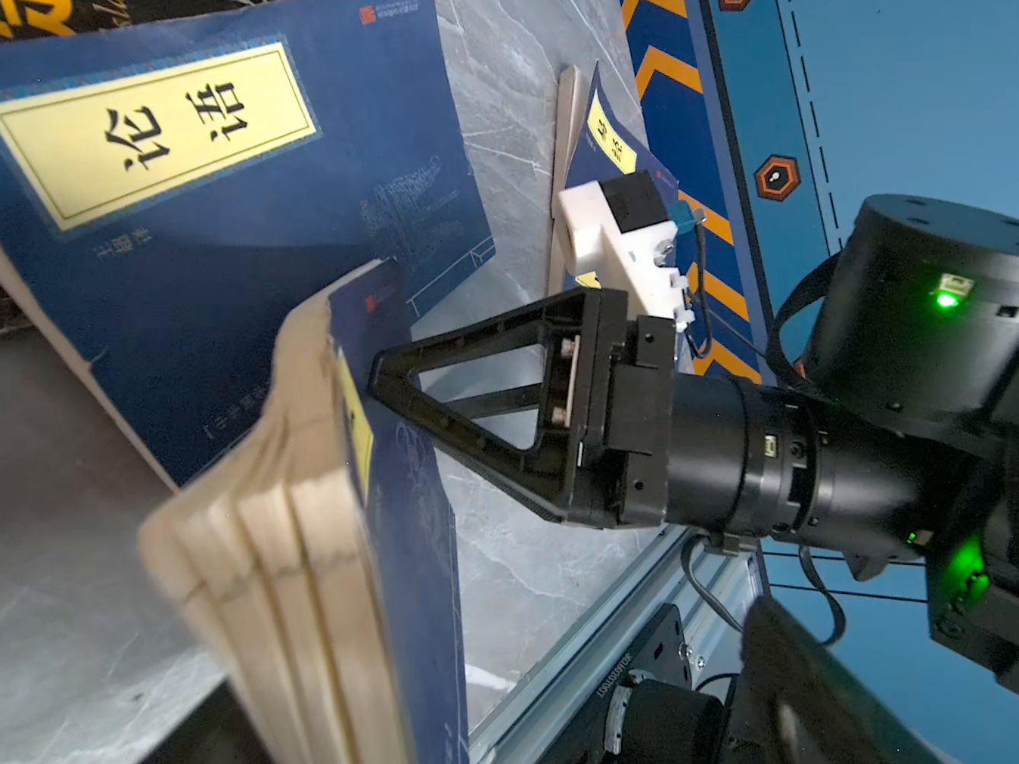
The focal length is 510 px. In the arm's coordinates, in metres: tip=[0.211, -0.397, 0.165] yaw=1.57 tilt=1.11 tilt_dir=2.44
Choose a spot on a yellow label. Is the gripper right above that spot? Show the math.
Yellow label: pixel (107, 143)
Where the gripper would land: (202, 571)
Gap right in the image ≈ -0.057 m
Gap up in the image ≈ 0.116 m
Image right, in the arm's axes = (cos(yaw), sin(yaw)) = (cos(1.57), sin(1.57)) = (0.001, 1.000)
Image up, in the arm's axes = (-sin(yaw), cos(yaw)) = (-1.000, 0.001)
Move = gap right × image right + gap up × image up = -0.057 × (0.001, 1.000) + 0.116 × (-1.000, 0.001) = (-0.116, -0.057) m
Target = tip + move = (0.211, -0.397) + (-0.116, -0.057) = (0.095, -0.454) m
Length of the move = √((-0.116)² + (-0.057)²) = 0.129 m
Lined up (within 0.02 m)? 0.129 ≥ 0.02, so no
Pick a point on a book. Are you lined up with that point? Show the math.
Book: pixel (172, 171)
Where the gripper would land: (202, 571)
Gap right in the image ≈ -0.040 m
Gap up in the image ≈ 0.117 m
Image right, in the arm's axes = (cos(yaw), sin(yaw)) = (cos(1.57), sin(1.57)) = (0.001, 1.000)
Image up, in the arm's axes = (-sin(yaw), cos(yaw)) = (-1.000, 0.001)
Move = gap right × image right + gap up × image up = -0.040 × (0.001, 1.000) + 0.117 × (-1.000, 0.001) = (-0.117, -0.040) m
Target = tip + move = (0.211, -0.397) + (-0.117, -0.040) = (0.094, -0.437) m
Length of the move = √((-0.117)² + (-0.040)²) = 0.124 m
Lined up (within 0.02 m)? 0.124 ≥ 0.02, so no
